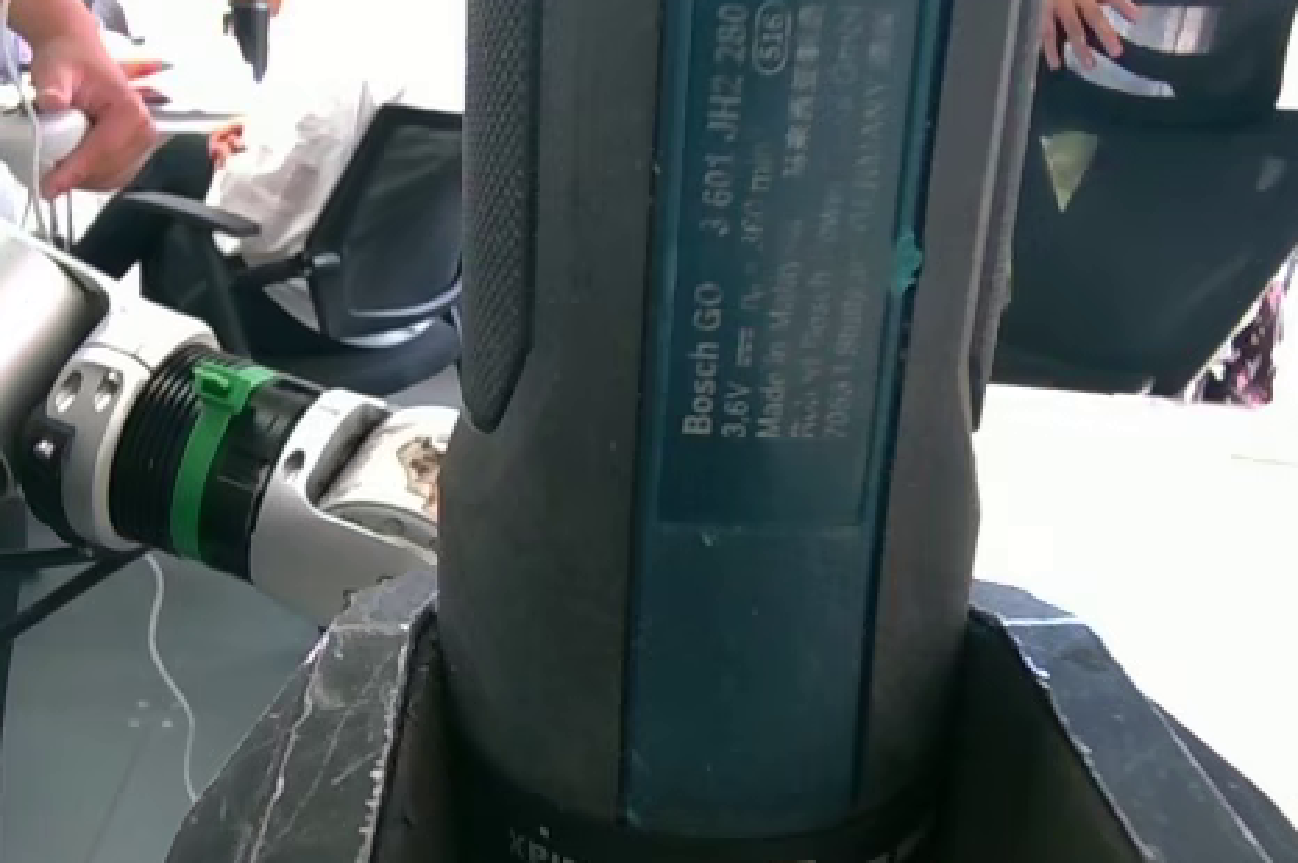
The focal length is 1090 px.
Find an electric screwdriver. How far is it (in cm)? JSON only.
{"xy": [753, 23], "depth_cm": 5.8}
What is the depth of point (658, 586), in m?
0.065
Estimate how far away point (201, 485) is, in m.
0.275
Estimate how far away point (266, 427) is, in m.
0.276
